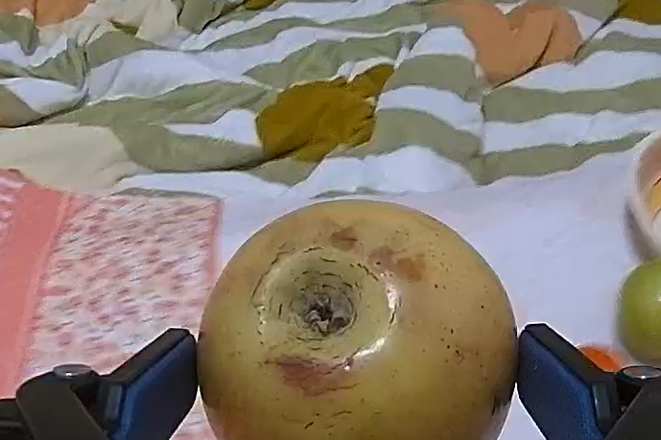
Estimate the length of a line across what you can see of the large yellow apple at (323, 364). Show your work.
Actual size ≈ 6.1 cm
Endpoints: (199, 364), (515, 364)
Size in pixels = 515 − 199 = 316 px
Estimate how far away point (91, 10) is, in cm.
107.7
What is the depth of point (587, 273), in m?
0.418
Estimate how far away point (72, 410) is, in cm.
9.2
